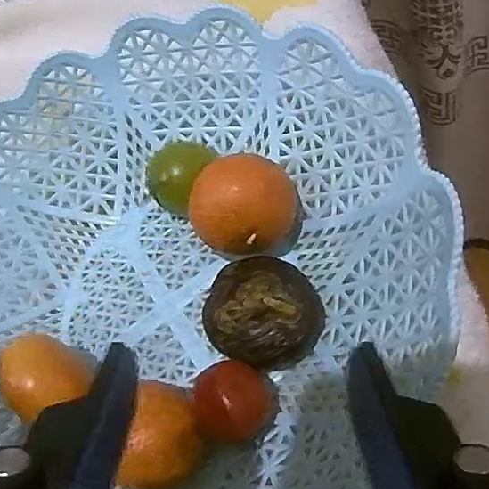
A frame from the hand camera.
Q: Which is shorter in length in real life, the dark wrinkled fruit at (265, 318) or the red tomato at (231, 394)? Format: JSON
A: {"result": "red tomato"}
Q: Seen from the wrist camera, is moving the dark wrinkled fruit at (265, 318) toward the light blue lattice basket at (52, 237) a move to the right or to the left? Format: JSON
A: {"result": "left"}
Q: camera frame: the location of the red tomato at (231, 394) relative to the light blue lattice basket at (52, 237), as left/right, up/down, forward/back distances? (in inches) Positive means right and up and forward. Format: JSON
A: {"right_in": 3.2, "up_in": -1.9, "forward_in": -2.8}
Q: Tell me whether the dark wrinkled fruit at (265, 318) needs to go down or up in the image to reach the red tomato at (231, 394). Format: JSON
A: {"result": "down"}
